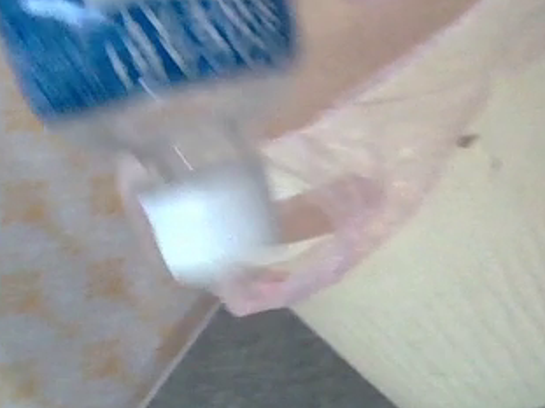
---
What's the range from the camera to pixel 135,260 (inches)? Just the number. 32.6
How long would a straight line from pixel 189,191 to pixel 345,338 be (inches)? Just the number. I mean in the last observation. 9.7
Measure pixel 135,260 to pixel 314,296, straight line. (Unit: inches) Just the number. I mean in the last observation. 20.1
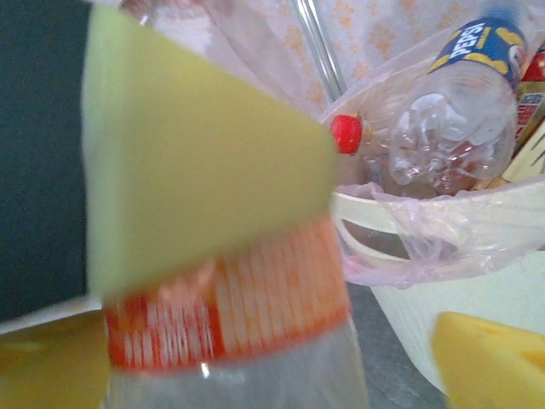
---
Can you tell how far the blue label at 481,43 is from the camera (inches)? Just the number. 8.1
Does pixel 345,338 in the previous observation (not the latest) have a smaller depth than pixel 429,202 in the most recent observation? Nope.
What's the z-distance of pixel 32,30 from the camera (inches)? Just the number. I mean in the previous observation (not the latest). 5.8
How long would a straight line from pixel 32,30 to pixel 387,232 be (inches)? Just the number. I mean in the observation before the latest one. 7.5
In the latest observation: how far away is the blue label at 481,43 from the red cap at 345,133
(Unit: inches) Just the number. 4.0
